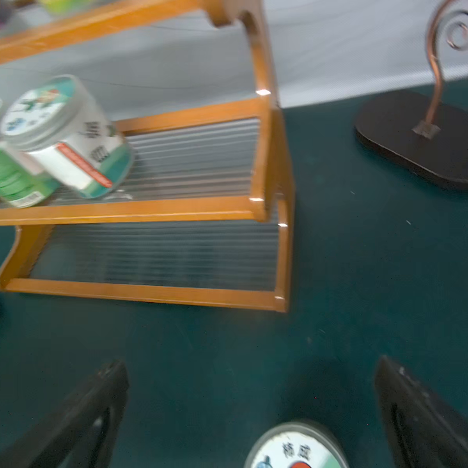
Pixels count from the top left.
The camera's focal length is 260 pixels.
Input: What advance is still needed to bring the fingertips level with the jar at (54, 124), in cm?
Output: approximately 17.8 cm
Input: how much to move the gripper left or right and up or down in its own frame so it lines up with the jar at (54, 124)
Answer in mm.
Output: left by 171 mm; up by 61 mm
